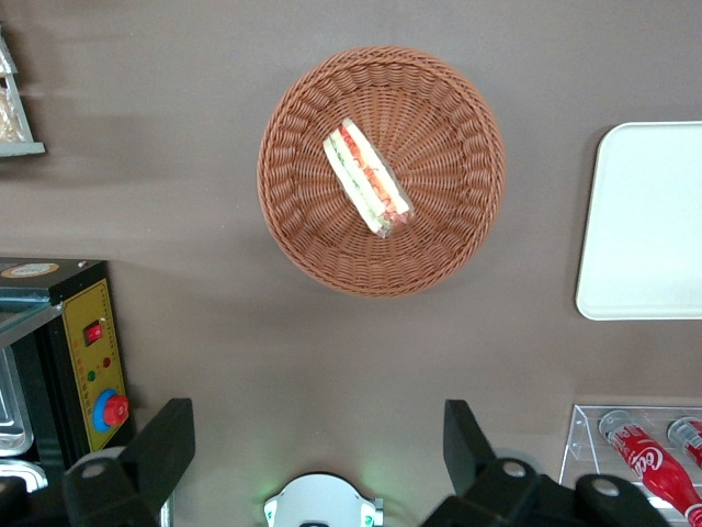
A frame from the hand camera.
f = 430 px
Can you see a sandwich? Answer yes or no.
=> yes
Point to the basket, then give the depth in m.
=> (x=439, y=258), 0.551 meters
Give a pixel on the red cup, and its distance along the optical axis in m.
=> not found
